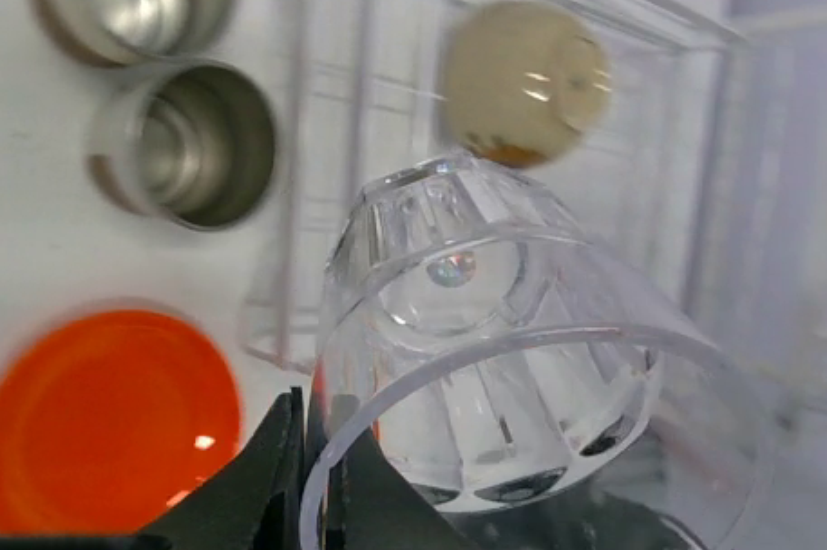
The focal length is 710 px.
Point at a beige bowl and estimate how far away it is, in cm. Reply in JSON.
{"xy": [525, 67], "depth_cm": 43.3}
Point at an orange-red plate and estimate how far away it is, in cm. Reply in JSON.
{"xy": [114, 415], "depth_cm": 39.9}
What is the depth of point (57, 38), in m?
0.352
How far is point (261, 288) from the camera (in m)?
0.453
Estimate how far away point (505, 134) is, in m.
0.455
